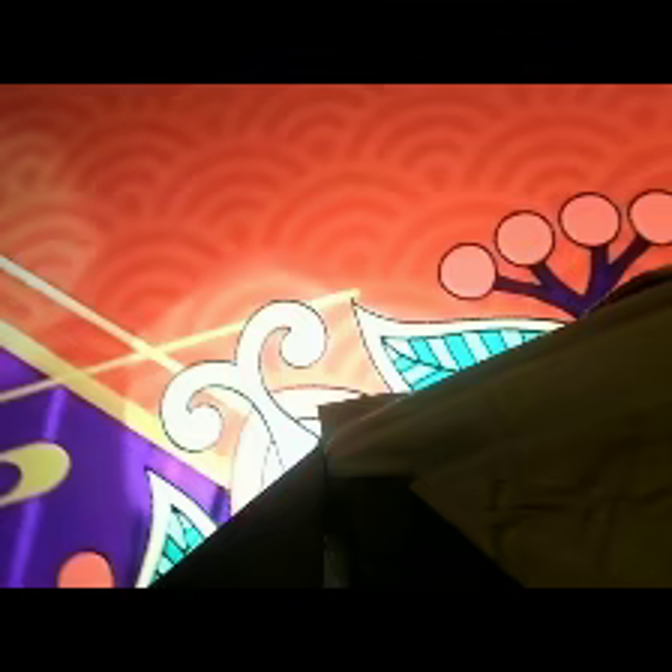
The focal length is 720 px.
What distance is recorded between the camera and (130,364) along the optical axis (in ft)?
1.321

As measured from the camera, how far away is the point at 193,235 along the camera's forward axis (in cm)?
41.6

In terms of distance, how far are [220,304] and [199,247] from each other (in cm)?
3.8

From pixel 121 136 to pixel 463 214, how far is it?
21.3 cm

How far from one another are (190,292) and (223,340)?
36 mm

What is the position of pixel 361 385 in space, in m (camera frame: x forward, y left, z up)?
(0.373, -0.025, -0.019)

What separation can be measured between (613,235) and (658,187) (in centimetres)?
3.5

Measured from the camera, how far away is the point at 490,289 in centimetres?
37.3

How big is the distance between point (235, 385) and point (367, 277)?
92 millimetres

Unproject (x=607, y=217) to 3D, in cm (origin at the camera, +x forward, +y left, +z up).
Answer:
(37.1, -15.1, 6.7)

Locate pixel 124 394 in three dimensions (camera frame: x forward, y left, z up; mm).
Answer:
(398, 104, -26)

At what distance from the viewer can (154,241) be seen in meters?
0.420

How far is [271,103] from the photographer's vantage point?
1.405ft

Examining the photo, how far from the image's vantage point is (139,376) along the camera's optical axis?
0.400 metres

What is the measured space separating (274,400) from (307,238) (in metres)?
0.093

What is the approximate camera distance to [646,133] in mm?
379

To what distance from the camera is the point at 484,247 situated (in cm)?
37.9

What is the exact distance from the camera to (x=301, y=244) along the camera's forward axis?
0.401 meters
